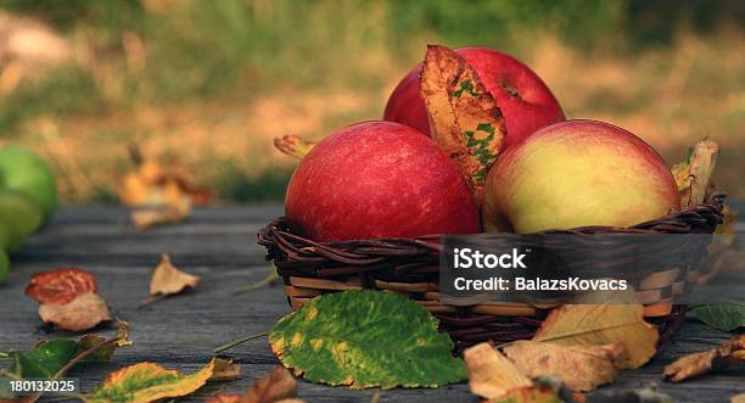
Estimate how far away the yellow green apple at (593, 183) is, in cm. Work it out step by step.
Edges: (481, 202), (677, 189)
Real size ≈ 7.3 cm
Size in pixels = √((677 − 481)² + (202 − 189)²) = 196 px
Focal length ≈ 3070 px
Distance from the camera = focal length × real size / size in pixels = 3070 × 7.3 / 196 = 114.3 cm
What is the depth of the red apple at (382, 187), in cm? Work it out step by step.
Edges: (284, 212), (476, 202)
Real size ≈ 7.2 cm
Size in pixels = √((476 − 284)² + (212 − 202)²) = 192 px
Distance from the camera = focal length × real size / size in pixels = 3070 × 7.2 / 192 = 115.1 cm
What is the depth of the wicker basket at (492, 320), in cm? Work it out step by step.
Edges: (257, 242), (723, 215)
Real size ≈ 17.0 cm
Size in pixels = √((723 − 257)² + (242 − 215)²) = 467 px
Distance from the camera = focal length × real size / size in pixels = 3070 × 17.0 / 467 = 111.8 cm
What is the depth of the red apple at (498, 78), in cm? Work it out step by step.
Edges: (391, 92), (565, 118)
Real size ≈ 7.0 cm
Size in pixels = √((565 − 391)² + (118 − 92)²) = 176 px
Distance from the camera = focal length × real size / size in pixels = 3070 × 7.0 / 176 = 122.1 cm
